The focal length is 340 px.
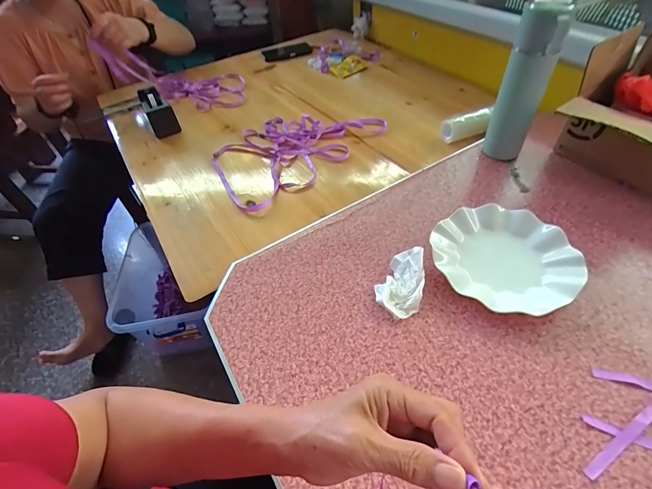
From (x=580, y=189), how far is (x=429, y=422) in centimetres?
52.3

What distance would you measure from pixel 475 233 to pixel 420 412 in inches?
13.37

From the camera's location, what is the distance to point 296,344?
41.6cm

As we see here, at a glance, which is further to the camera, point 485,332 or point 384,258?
point 384,258

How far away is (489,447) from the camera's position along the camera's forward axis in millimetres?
332

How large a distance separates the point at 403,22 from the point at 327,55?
22.8cm

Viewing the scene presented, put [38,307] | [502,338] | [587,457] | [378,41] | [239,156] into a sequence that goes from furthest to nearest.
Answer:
[38,307] → [378,41] → [239,156] → [502,338] → [587,457]

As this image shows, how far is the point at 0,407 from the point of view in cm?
25.7

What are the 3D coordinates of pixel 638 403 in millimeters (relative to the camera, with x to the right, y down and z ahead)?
(321, 163, 347)

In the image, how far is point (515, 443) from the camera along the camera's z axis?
1.092 ft

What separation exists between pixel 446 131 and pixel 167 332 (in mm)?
952

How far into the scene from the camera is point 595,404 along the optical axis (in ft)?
1.15

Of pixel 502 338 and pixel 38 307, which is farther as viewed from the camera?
pixel 38 307

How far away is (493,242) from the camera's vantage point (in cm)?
48.9

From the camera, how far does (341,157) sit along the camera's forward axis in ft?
2.31

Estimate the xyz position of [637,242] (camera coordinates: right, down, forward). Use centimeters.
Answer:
(44.4, -0.2, 48.0)

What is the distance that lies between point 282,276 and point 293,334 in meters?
0.09

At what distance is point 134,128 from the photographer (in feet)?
3.04

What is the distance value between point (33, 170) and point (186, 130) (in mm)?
1657

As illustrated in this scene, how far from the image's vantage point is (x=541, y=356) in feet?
1.27

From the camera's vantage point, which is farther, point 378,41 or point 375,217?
point 378,41

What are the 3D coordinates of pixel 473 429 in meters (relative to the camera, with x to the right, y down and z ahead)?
(0.150, 0.188, 0.343)

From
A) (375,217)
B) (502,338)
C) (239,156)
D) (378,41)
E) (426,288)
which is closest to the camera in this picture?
(502,338)
